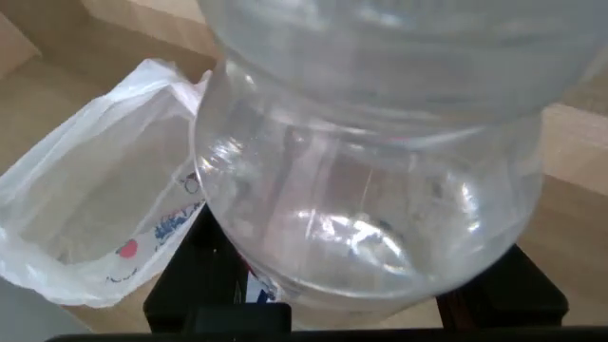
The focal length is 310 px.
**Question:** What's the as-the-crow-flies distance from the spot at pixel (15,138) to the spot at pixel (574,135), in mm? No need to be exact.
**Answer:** 892 millimetres

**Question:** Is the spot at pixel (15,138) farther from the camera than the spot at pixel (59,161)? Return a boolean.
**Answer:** True

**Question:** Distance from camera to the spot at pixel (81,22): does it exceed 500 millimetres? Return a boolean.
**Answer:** True

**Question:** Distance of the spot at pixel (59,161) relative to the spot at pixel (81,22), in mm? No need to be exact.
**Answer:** 458 millimetres

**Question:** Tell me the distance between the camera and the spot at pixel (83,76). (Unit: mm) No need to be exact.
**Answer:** 622 millimetres

